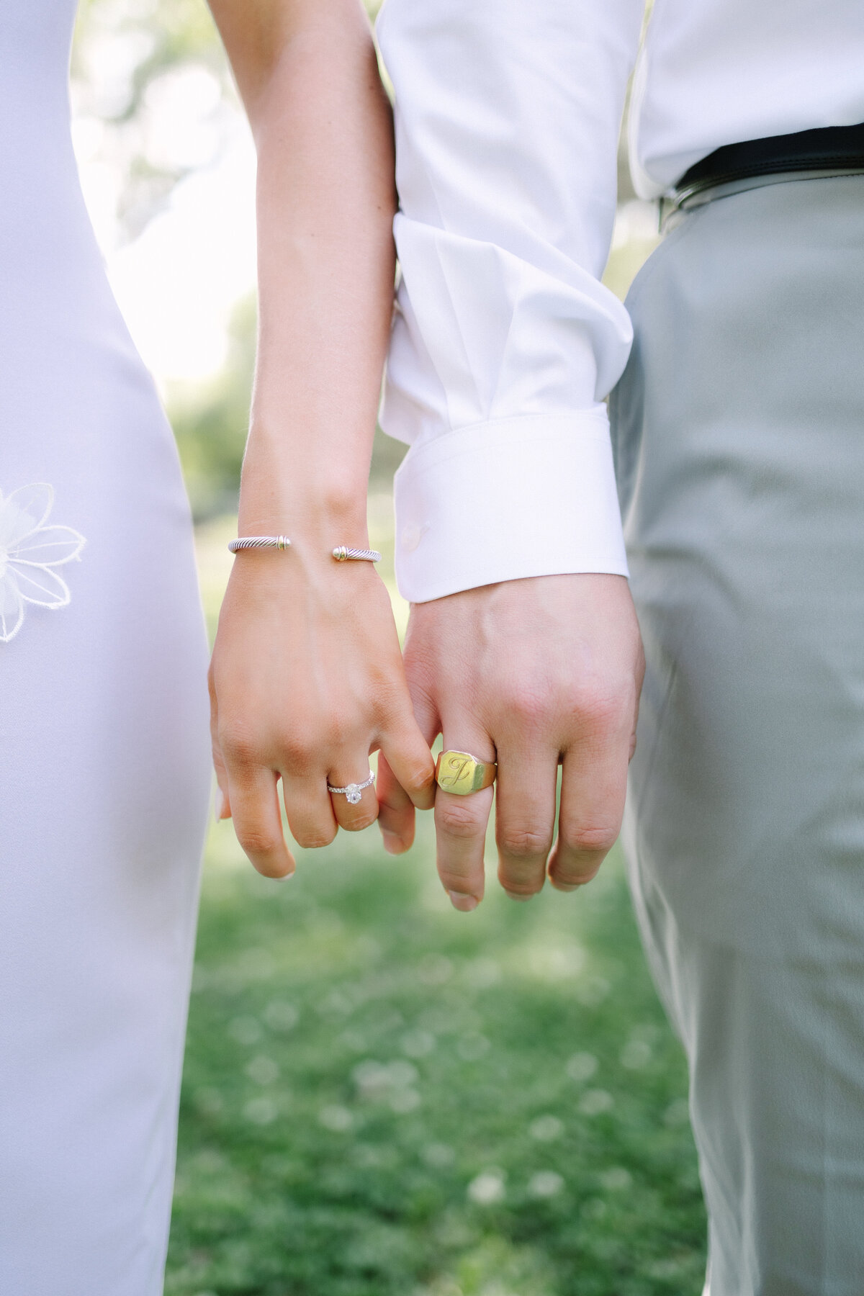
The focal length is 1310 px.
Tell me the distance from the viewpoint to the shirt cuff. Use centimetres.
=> 52.3
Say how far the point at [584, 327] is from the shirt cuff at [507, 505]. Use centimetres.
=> 8.3
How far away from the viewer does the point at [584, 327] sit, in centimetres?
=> 53.9
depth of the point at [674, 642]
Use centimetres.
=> 54.2
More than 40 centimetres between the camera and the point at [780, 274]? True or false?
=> true
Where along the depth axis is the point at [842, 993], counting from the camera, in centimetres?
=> 47.9
